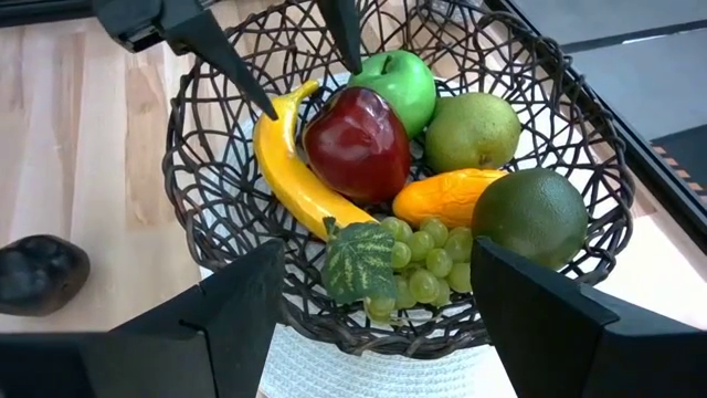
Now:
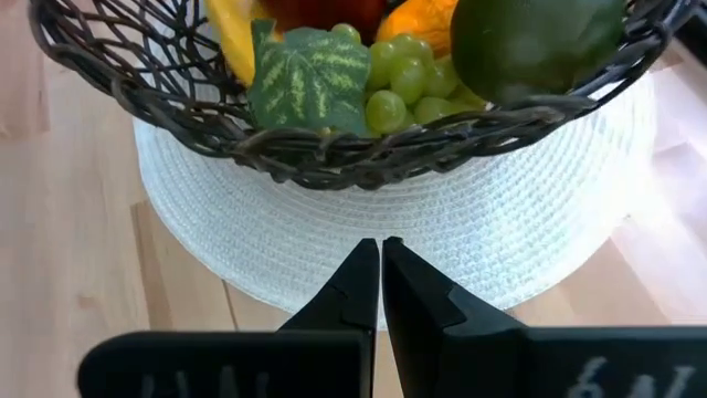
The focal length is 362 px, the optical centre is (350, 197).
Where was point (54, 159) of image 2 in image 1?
[180, 244]
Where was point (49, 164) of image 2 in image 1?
[176, 248]
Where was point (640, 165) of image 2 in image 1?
[629, 291]
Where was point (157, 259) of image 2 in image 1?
hidden
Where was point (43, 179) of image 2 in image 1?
[171, 260]
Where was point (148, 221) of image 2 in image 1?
hidden
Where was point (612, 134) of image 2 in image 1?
hidden
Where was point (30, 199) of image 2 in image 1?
[161, 276]
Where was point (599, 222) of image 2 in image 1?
hidden
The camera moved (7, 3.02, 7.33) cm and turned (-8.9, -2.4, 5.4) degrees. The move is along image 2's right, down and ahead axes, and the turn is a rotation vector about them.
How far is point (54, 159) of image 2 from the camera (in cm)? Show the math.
Same point in image 1: (180, 244)
Lens distortion: small
Without the rotation = (180, 244) rotated by (8.9, 2.4, -5.4) degrees = (202, 202)
Disparity in x = 202 - 54 = 148 px
Pixels from centre = 202 - 350 = -148 px
Depth = (focal length * move right - pixels from centre * move ahead) / disparity = (362 * 7 - (-148) * 7.33) / 148 = (2534 - (-1084.84)) / 148 = 3618.84 / 148 = 24.5 cm
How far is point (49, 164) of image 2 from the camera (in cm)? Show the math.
Same point in image 1: (176, 248)
Lens distortion: small
Without the rotation = (176, 248) rotated by (8.9, 2.4, -5.4) degrees = (199, 206)
Disparity in x = 199 - 49 = 150 px
Pixels from centre = 199 - 350 = -151 px
Depth = (focal length * move right - pixels from centre * move ahead) / disparity = (362 * 7 - (-151) * 7.33) / 150 = (2534 - (-1106.83)) / 150 = 3640.83 / 150 = 24.3 cm
